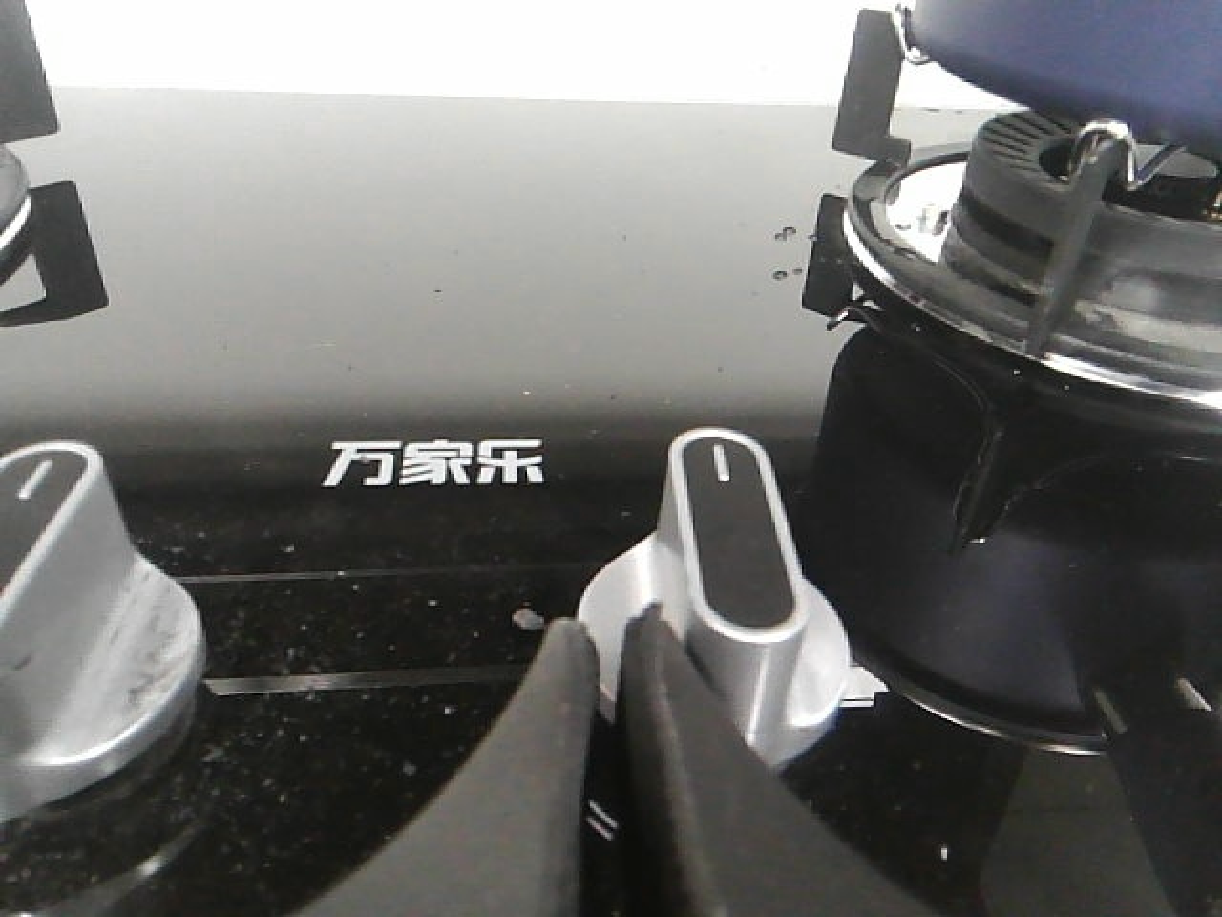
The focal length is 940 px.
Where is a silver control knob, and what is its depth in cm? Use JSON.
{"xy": [100, 631], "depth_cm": 14.4}
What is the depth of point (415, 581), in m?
0.180
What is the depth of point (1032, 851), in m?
0.141
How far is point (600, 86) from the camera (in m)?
0.538
